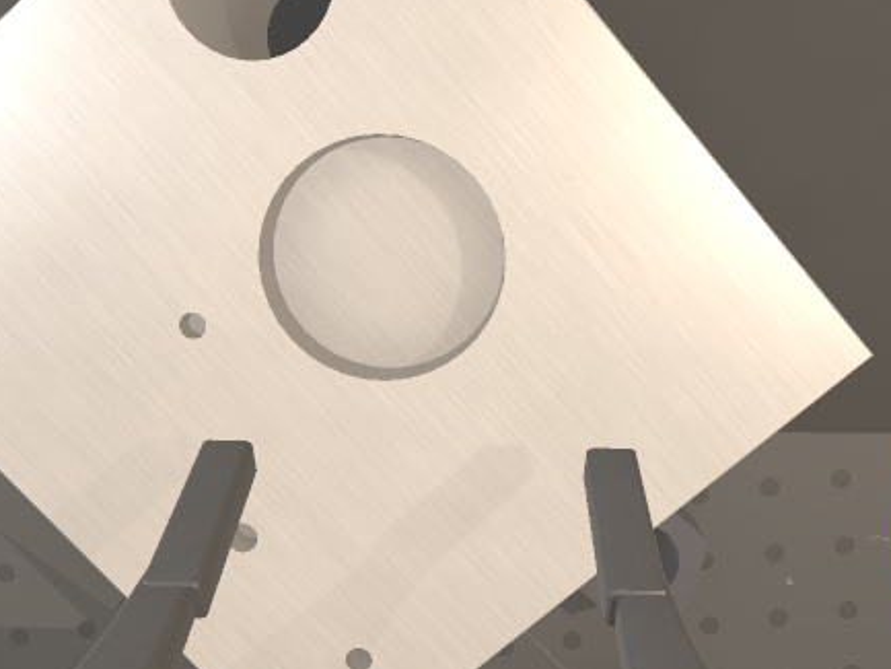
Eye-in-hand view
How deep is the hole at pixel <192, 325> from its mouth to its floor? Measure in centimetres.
0.6 centimeters
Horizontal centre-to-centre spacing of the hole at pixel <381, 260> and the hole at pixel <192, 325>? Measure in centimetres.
4.5 centimeters
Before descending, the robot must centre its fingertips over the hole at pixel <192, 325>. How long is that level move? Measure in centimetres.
5.7 centimeters
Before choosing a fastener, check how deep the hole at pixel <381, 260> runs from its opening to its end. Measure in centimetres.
1.2 centimeters
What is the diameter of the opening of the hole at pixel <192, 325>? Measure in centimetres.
0.6 centimeters
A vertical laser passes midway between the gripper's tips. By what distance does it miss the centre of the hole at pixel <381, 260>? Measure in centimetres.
3.8 centimeters
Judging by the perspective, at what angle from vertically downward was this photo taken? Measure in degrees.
11°
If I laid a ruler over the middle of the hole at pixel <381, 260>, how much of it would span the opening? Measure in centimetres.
5.4 centimeters
